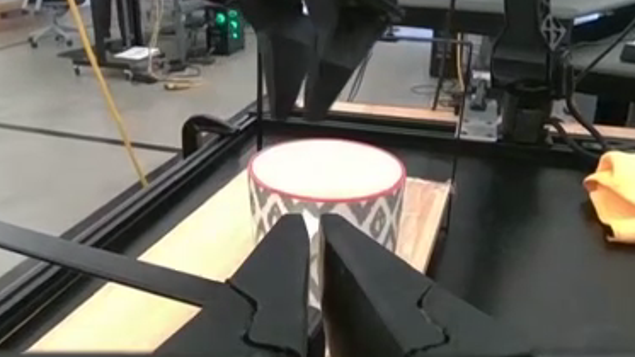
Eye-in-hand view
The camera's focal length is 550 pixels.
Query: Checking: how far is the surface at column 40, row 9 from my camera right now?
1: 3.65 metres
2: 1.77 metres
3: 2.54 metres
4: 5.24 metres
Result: 4: 5.24 metres
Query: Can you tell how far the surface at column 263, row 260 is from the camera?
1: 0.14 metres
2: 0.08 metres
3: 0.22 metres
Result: 2: 0.08 metres
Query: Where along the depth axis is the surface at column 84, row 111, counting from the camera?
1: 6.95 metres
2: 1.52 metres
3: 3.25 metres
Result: 3: 3.25 metres
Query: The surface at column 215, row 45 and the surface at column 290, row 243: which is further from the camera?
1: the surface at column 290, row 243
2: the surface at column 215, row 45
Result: 2: the surface at column 215, row 45
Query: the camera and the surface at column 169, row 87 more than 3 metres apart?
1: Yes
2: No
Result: 1: Yes
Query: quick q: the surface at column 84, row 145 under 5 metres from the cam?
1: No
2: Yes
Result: 2: Yes
